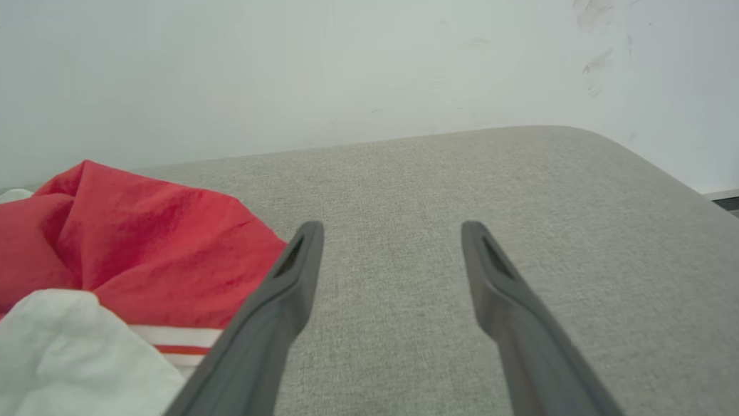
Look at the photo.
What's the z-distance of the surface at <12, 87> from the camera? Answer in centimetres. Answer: It's roughly 48.9cm from the lens.
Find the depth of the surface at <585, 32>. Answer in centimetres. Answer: Looks like 50.8cm.
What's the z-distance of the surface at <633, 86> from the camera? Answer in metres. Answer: Looks like 0.561m.
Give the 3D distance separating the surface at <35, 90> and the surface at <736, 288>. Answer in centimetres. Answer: ~79.0cm
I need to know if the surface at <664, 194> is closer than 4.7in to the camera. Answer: no
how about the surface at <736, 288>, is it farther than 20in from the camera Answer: no
